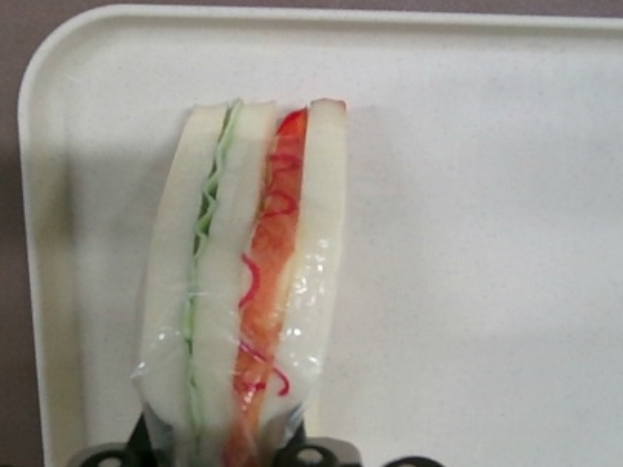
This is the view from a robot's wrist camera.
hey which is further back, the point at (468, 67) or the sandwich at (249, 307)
point at (468, 67)

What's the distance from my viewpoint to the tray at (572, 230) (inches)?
8.3

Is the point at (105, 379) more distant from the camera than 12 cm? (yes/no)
Yes

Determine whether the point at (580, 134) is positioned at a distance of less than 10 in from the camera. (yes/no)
Yes

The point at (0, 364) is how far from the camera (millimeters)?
210

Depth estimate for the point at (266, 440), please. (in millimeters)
116

